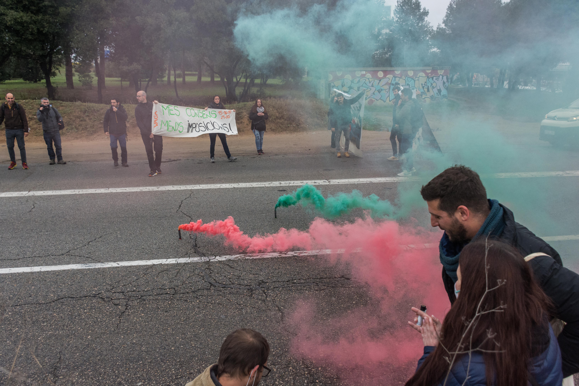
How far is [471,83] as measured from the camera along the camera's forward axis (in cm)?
1070

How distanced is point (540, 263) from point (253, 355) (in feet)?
4.42

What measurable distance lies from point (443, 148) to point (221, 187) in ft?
19.6

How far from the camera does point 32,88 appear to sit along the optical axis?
1304 inches

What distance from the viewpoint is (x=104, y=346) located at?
3.05 m

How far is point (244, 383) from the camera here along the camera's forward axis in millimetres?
1847

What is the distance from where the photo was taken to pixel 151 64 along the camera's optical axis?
28.2 m

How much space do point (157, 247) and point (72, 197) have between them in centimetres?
334

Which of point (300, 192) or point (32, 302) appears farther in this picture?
point (300, 192)

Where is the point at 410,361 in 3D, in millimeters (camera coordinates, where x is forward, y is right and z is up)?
(2822, 886, -1240)

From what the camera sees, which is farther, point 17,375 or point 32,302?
point 32,302

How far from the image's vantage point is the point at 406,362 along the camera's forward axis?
281cm

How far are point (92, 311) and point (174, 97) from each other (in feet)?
94.1

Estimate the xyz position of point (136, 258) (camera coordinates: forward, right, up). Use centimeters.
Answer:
(458, -183, -78)

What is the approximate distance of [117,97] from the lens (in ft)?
92.1

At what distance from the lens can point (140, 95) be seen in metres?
8.51

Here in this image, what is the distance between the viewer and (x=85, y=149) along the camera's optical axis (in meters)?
12.6

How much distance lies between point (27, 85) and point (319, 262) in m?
44.5

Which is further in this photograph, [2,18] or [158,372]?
[2,18]

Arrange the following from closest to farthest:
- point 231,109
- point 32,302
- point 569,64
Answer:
1. point 32,302
2. point 569,64
3. point 231,109

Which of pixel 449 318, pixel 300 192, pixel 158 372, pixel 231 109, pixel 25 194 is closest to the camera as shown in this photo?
pixel 449 318

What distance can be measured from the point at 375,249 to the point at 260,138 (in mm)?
7507

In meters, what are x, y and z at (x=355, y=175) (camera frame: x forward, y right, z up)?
(8.57, 1.47, 0.39)
